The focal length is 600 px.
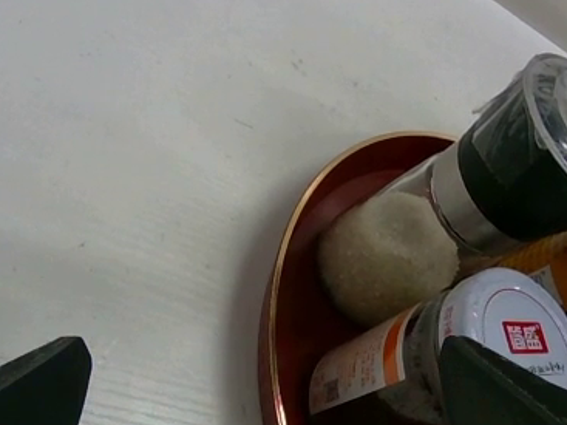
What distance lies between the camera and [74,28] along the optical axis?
291mm

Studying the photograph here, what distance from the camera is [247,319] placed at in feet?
0.861

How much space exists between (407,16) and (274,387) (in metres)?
0.330

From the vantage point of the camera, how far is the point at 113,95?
0.284 metres

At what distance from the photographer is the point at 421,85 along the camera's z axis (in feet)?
1.399

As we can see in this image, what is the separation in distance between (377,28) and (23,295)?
30.9cm

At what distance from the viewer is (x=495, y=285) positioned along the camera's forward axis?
0.201 metres

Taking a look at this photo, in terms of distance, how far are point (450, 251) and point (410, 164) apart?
0.412ft

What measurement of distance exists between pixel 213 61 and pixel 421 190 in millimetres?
142

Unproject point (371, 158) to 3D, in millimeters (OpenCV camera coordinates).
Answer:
(48, -28, 332)

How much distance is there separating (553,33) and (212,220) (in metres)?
0.468

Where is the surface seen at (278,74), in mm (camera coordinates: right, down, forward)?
(-3, -77, 352)

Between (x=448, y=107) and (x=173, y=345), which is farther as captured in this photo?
(x=448, y=107)

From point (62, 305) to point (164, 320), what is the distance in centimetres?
4.0

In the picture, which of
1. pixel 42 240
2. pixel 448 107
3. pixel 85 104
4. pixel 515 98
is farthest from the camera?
pixel 448 107

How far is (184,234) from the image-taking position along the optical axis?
267 mm

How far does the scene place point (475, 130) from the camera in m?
0.227

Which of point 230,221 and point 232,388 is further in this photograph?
point 230,221

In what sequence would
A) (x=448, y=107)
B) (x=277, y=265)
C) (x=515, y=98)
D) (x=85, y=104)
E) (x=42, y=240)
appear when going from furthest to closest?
(x=448, y=107) > (x=85, y=104) > (x=277, y=265) > (x=42, y=240) > (x=515, y=98)

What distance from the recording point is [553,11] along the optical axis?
23.07 inches

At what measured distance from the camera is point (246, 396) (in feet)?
0.800

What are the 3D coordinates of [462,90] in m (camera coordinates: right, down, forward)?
(0.131, -0.088, 0.454)

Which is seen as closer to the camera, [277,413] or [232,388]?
[277,413]
